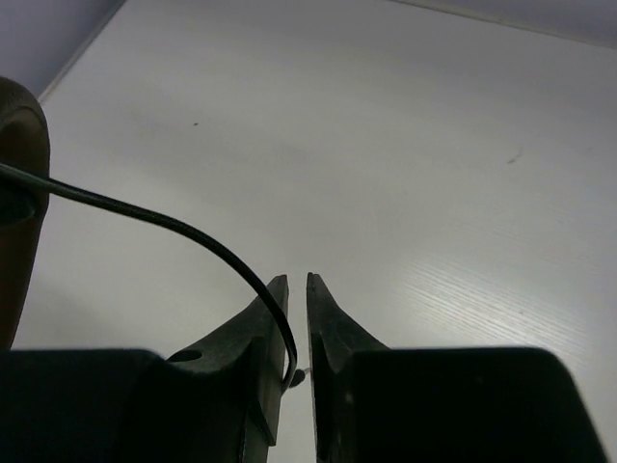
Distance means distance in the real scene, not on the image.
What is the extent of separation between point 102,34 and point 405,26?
480mm

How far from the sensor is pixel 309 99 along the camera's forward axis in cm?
49.6

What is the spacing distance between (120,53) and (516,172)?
0.590 m

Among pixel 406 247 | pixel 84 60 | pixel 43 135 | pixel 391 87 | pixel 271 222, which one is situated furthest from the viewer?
pixel 84 60

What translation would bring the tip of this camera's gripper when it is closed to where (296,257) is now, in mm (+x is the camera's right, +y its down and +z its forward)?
(-10, 6, 272)

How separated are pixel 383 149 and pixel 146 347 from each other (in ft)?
1.146

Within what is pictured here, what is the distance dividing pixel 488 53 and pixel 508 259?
0.272m

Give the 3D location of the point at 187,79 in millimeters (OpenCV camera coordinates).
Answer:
(-177, -222, 545)

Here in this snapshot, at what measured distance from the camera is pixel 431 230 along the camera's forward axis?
1.334 feet

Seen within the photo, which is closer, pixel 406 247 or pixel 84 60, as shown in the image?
pixel 406 247

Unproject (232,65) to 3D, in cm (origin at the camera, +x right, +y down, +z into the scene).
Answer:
(-11.1, -24.1, 54.0)

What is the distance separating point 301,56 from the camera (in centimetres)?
52.5

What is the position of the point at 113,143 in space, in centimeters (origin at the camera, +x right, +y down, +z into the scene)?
(-27.4, -12.6, 52.5)

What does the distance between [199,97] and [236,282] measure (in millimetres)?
275

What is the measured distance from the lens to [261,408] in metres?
0.082

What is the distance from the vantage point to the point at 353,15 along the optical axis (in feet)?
1.762

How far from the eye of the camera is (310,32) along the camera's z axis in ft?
1.767

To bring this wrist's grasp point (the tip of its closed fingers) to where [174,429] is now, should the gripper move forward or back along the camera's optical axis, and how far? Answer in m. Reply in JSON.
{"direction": "back", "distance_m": 0.107}

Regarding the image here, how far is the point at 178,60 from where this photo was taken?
56.2cm

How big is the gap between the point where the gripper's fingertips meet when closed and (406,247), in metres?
0.277

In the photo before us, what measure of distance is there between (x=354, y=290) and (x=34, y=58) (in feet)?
2.049

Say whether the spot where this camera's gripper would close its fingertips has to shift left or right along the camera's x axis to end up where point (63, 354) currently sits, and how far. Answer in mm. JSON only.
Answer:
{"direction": "left", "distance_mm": 17}

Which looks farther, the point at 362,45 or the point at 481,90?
the point at 362,45

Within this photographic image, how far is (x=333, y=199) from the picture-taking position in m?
0.439

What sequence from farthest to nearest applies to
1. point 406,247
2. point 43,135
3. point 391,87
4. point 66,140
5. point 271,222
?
point 66,140 > point 391,87 > point 271,222 > point 406,247 > point 43,135

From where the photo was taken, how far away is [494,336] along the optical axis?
360 mm

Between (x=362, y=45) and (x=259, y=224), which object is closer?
(x=259, y=224)
